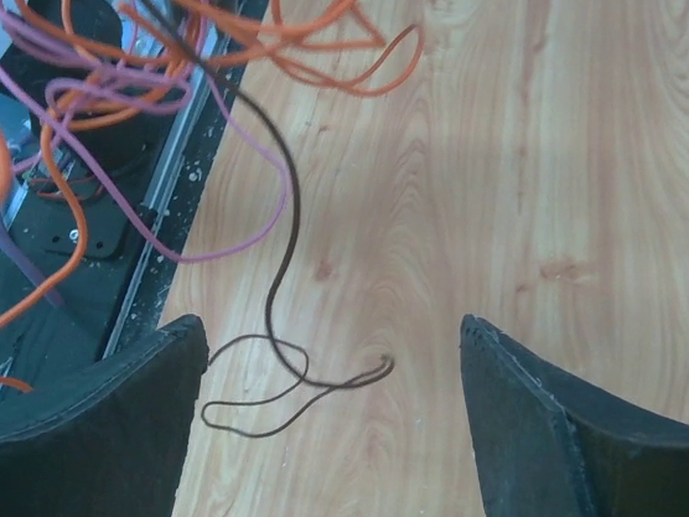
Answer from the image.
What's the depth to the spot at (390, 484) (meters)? 0.326 meters
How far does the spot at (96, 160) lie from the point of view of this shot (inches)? 16.7 inches
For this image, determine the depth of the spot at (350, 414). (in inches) 13.7 inches
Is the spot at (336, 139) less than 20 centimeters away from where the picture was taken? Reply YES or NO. NO
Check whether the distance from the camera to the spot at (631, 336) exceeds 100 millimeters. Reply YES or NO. YES
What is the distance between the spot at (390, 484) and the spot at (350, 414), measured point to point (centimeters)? 5.0 centimeters
